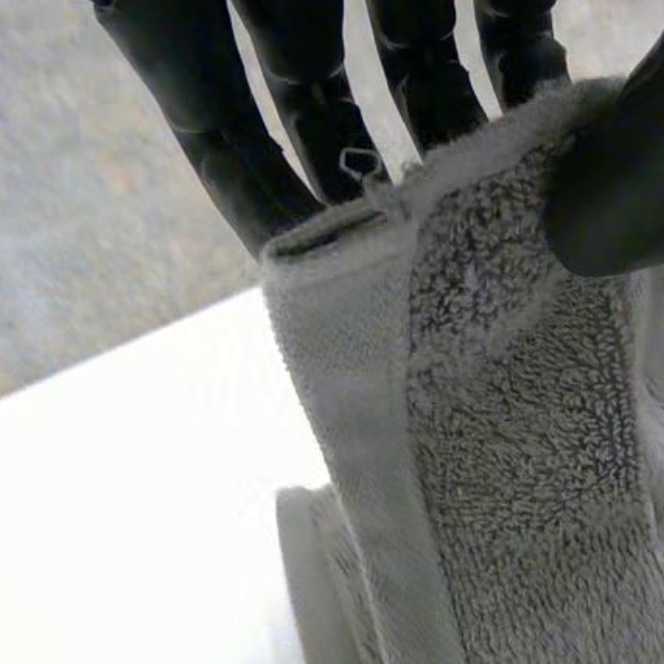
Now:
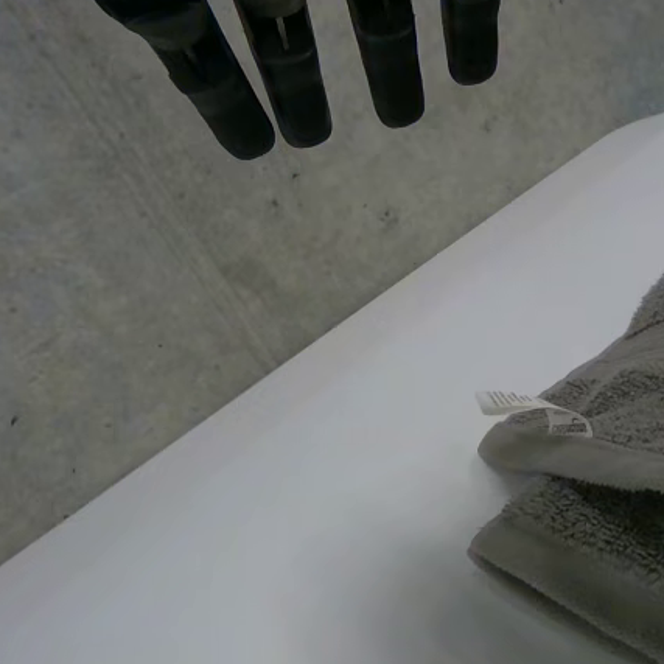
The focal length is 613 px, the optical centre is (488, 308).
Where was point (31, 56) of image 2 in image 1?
out of view
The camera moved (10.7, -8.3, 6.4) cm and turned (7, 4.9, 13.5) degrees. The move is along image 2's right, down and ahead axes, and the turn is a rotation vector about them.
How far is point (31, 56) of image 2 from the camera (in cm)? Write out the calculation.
In image 1: out of view, so can't triangulate
Depth ~ 53.5 cm
